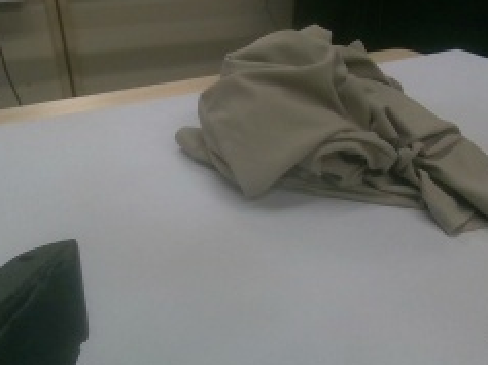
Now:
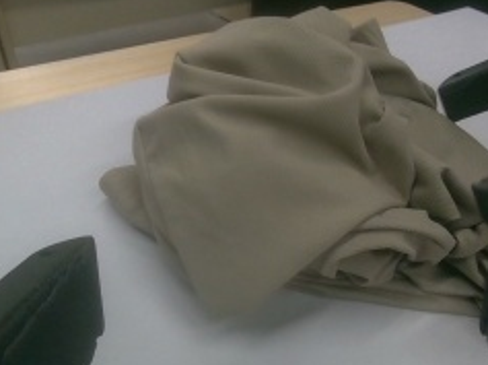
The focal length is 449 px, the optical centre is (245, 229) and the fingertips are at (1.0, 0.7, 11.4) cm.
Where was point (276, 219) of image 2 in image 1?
[282, 134]
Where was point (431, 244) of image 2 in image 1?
[381, 154]
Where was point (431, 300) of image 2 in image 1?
[386, 197]
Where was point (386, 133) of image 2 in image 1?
[349, 88]
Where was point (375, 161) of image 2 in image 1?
[345, 108]
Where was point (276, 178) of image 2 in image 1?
[283, 112]
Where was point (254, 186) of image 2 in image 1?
[269, 117]
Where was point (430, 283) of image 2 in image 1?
[385, 185]
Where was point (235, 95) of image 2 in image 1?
[260, 68]
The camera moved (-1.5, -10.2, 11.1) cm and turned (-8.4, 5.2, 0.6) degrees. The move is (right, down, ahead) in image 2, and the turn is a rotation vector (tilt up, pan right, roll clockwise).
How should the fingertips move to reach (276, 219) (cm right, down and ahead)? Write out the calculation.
In image 1: (282, 134)
Lens distortion: small
With the camera's turn undone = (282, 134) rotated by (8.4, -5.2, -0.6) degrees = (240, 63)
Disparity in y = 63 - 219 = -156 px
Pixels from centre = 63 - 229 = -166 px
Depth = (focal length * move down - pixels from centre * move ahead) / disparity = (449 * (-10.2) - (-166) * 11.1) / (-156) = (-4579.8 - (-1842.6)) / (-156) = -2737.2 / (-156) = 17.5 cm
Right of the camera = (x - centre x) * depth / focal length = (276 - 245) * 17.5 / 449 = 1.2 cm
Down from the camera = (y - centre y) * depth / focal length = (219 - 229) * 17.5 / 449 = -0.4 cm
From the fingertips = (right, down, depth) - fingertips = (1.2, -0.4, 17.5) - (1.0, 0.7, 11.4) = (0.2, -1.1, 6.1) cm
Between the fingers? no
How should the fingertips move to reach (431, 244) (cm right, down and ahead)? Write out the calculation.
In image 1: (381, 154)
Lens distortion: small
With the camera's turn undone = (381, 154) rotated by (8.4, -5.2, -0.6) degrees = (340, 85)
Disparity in y = 85 - 244 = -159 px
Pixels from centre = 85 - 229 = -144 px
Depth = (focal length * move down - pixels from centre * move ahead) / disparity = (449 * (-10.2) - (-144) * 11.1) / (-159) = (-4579.8 - (-1598.4)) / (-159) = -2981.4 / (-159) = 18.8 cm
Right of the camera = (x - centre x) * depth / focal length = (431 - 245) * 18.8 / 449 = 7.8 cm
Down from the camera = (y - centre y) * depth / focal length = (244 - 229) * 18.8 / 449 = 0.6 cm
From the fingertips = (right, down, depth) - fingertips = (7.8, 0.6, 18.8) - (1.0, 0.7, 11.4) = (6.8, -0.1, 7.4) cm
Between the fingers? no
